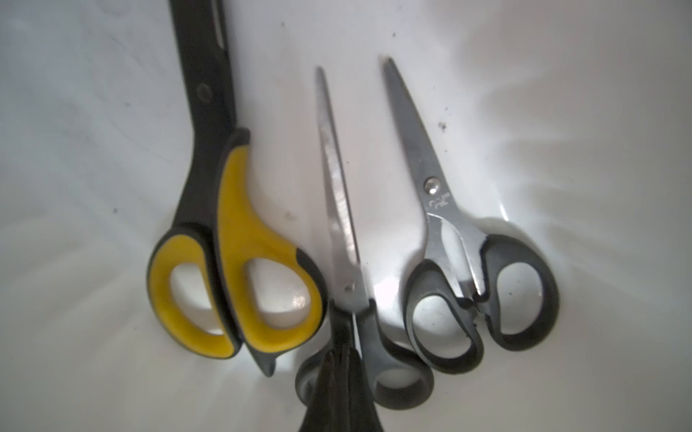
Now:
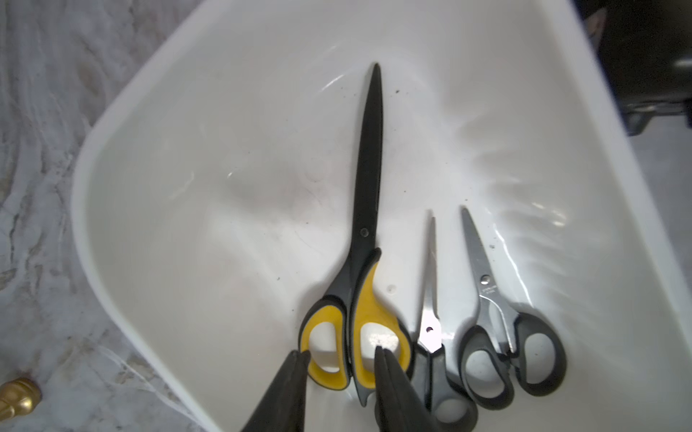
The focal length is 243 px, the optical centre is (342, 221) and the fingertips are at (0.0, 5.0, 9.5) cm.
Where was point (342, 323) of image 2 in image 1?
[205, 261]
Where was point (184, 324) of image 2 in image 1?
out of view
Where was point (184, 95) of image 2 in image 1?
out of view
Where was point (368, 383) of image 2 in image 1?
[269, 346]
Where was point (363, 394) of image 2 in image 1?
[265, 360]
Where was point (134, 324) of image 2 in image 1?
out of view
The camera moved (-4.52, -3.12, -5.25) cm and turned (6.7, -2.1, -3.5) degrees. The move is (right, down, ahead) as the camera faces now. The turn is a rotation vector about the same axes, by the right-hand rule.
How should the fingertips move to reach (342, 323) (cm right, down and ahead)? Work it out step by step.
Match in image 1: (205, 261)
Lens distortion: small
Corrected for the turn = (205, 261) rotated by (-6.7, 2.1, 3.5) degrees = (210, 281)
Parallax in x = 210 − 342 = -132 px
Pixels from centre = 210 − 342 = -132 px
Depth = (focal length × move right − pixels from centre × move ahead) ÷ parallax = (243 × (-4.52) − (-132) × (-5.25)) ÷ (-132) = (-1098.36 − 693) ÷ (-132) = -1791.36 ÷ (-132) = 13.6 cm
Right of the camera ≈ 0.0 cm
Down from the camera ≈ 5.4 cm
From the fingertips = (right, down, depth) − fingertips = (0.0, 5.4, 13.6) − (0.0, 5.0, 9.5) = (0.0, 0.4, 4.1) cm
Would closing now pinch that exact spot? no
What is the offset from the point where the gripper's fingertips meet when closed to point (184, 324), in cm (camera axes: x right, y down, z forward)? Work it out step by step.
Match in image 1: out of view, so can't triangulate
Depth ≈ 10.8 cm
Right of the camera ≈ -7.0 cm
Down from the camera ≈ 4.3 cm
From the fingertips = (right, down, depth) − fingertips = (-7.0, 4.3, 10.8) − (0.0, 5.0, 9.5) = (-7.0, -0.7, 1.3) cm
Would closing now pinch that exact spot? no
